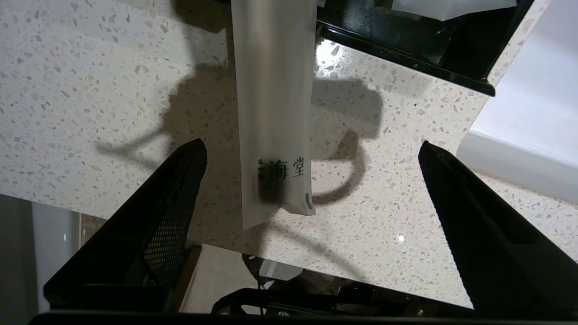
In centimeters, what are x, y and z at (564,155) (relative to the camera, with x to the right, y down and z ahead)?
(20.2, -0.7, 21.3)

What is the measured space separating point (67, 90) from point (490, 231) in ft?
0.77

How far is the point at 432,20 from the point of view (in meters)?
0.16

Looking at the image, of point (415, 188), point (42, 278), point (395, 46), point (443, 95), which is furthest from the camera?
point (42, 278)

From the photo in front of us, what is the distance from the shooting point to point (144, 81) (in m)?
0.19

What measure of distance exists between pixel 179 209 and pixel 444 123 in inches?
7.12

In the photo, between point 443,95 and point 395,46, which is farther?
point 443,95

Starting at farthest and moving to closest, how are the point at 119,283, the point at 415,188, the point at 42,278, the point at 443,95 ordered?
the point at 42,278, the point at 415,188, the point at 443,95, the point at 119,283

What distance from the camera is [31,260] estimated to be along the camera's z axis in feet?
1.85

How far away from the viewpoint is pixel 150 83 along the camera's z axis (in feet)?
0.61

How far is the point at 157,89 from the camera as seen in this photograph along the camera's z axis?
0.617 ft

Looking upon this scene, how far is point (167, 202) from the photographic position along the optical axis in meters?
0.09

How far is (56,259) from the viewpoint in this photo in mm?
552

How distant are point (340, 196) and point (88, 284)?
0.18 m

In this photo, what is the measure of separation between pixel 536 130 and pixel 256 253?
0.751ft

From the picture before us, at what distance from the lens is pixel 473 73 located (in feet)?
0.46

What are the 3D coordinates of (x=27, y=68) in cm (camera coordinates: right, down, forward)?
(-16.1, -6.0, 18.2)

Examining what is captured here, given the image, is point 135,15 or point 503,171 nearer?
point 135,15

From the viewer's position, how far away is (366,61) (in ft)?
0.60

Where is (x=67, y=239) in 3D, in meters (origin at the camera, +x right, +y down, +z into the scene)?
(-0.407, 0.136, 0.538)

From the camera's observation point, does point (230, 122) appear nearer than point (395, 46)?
No

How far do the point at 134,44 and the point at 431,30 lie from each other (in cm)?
17.2
